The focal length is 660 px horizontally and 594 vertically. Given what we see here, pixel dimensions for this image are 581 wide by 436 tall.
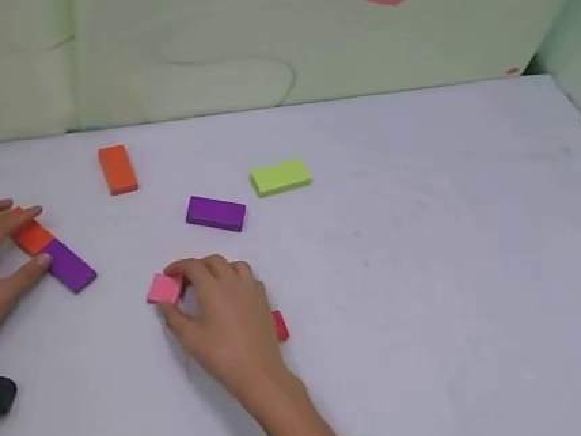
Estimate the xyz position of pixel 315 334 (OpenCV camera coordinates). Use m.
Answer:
(0.021, 0.122, 0.677)

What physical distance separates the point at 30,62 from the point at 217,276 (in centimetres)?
29.8

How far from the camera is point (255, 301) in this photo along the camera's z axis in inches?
24.30

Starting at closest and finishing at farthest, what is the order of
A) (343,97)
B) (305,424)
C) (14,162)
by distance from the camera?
(305,424) → (14,162) → (343,97)

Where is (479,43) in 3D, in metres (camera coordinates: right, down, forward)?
(0.210, -0.220, 0.785)

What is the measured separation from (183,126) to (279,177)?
0.433 feet

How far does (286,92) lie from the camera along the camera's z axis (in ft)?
2.55

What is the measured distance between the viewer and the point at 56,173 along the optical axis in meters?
0.70

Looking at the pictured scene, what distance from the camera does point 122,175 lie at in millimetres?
699

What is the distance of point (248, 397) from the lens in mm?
545

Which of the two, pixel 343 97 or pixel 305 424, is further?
pixel 343 97

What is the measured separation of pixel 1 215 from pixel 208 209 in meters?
0.22

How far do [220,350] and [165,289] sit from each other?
0.383 ft

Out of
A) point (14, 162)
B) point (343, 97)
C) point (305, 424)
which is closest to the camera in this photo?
point (305, 424)

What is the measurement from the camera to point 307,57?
2.406ft

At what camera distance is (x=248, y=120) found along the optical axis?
784 millimetres

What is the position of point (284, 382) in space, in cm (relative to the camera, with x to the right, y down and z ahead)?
(-0.8, 14.4, 56.4)

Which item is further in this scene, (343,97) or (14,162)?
(343,97)

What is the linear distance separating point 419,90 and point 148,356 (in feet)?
1.59

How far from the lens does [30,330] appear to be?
2.025 feet

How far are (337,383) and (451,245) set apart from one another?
0.679 ft

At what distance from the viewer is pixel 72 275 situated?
2.109 feet
